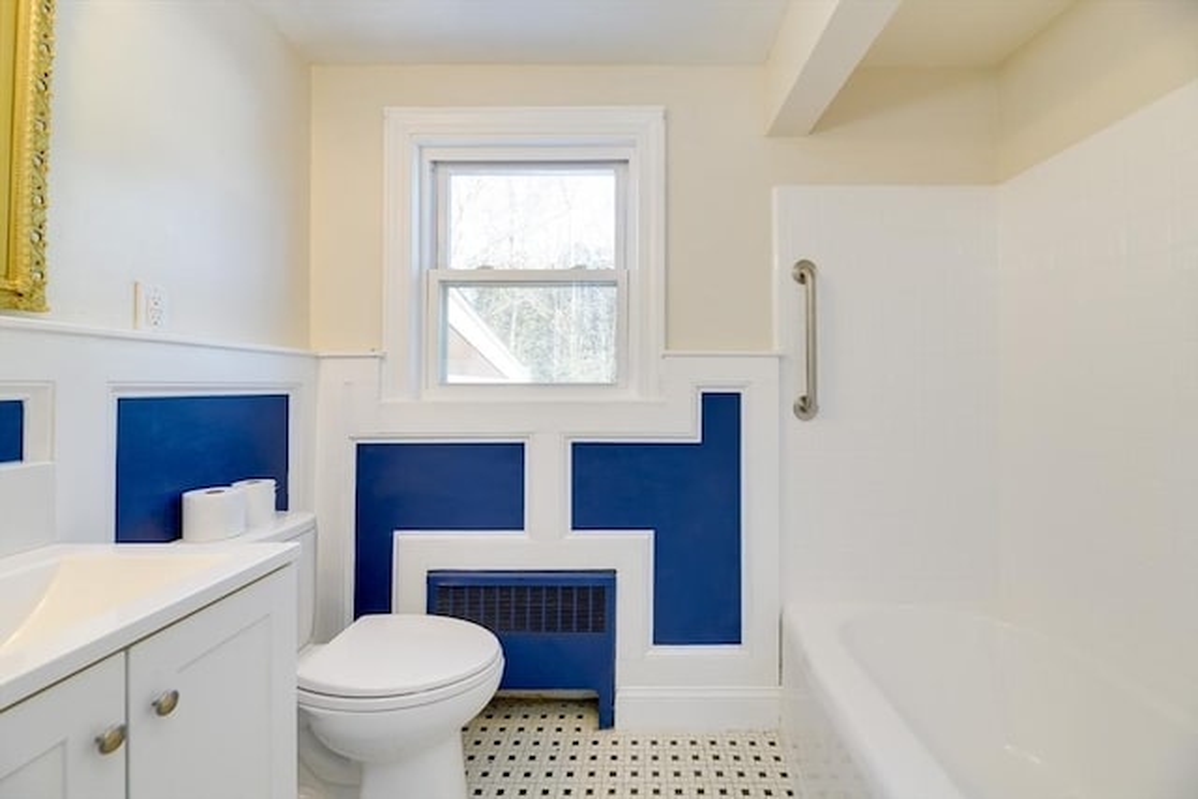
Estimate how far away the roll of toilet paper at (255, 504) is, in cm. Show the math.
Opposite edges: (253, 478), (253, 529)
Actual size ≈ 12.7 cm
Size in pixels = 529 − 478 = 51 px
Focal length ≈ 590 px
Depth = focal length × actual size ÷ size in pixels = 590 × 12.7 ÷ 51 = 146.9 cm
